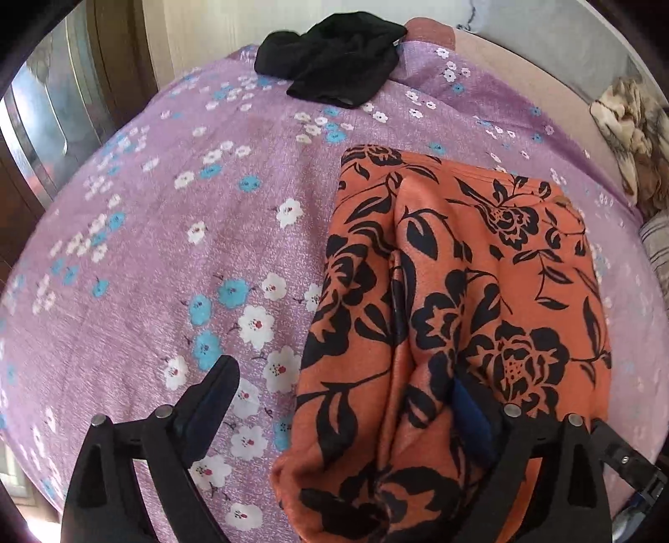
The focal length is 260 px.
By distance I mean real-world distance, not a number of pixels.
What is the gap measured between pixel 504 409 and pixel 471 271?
0.262 feet

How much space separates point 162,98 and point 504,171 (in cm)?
66.4

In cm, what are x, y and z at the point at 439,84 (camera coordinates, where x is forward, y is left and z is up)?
(34.6, -20.4, 39.2)

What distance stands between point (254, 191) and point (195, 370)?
0.499 ft

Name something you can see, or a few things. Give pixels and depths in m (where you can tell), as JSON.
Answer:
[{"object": "orange garment", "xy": [460, 267], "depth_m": 0.111}, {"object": "crumpled black garment", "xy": [335, 63]}, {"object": "purple flowered bedsheet", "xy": [167, 234], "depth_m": 0.177}, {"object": "beige patterned blanket", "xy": [631, 134]}]

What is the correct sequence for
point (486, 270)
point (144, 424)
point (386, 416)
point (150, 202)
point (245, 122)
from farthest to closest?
point (245, 122) → point (150, 202) → point (486, 270) → point (386, 416) → point (144, 424)

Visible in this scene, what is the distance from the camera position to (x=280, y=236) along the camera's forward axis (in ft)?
0.590

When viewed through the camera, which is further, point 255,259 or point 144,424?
point 255,259

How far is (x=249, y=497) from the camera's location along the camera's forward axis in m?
0.095

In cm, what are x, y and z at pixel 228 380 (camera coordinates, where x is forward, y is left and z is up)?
(9.2, 4.2, -3.7)

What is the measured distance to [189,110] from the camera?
301 millimetres

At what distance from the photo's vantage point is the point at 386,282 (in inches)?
5.00

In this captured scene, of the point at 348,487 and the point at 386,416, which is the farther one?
the point at 386,416

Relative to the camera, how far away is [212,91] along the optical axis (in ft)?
1.093

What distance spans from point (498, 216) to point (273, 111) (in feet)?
1.018

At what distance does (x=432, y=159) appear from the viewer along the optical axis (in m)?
0.212

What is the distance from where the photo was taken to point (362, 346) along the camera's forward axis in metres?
0.106

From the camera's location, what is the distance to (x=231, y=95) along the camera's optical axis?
1.052ft
